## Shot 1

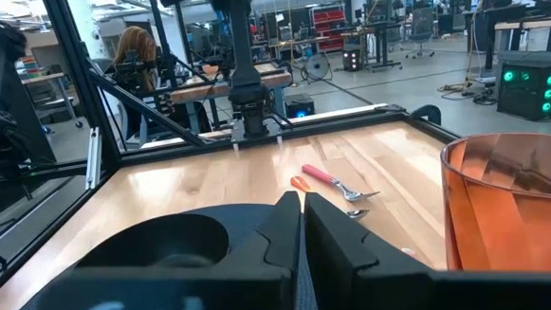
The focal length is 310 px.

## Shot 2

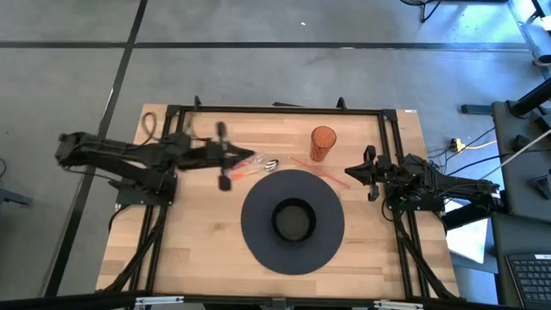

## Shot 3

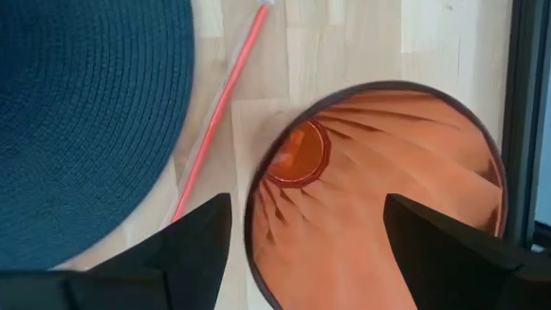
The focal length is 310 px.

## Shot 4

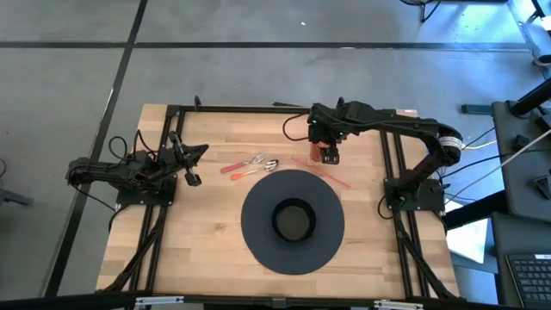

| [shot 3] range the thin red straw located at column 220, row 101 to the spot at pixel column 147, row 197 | 0.10 m |
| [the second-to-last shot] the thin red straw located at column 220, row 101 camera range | 0.24 m |
